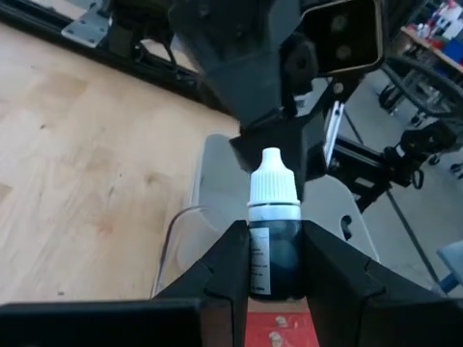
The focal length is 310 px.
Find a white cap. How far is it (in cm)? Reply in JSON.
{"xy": [273, 183], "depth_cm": 10.3}
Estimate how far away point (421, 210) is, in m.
2.54
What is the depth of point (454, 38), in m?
3.80
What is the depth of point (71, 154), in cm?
33.6
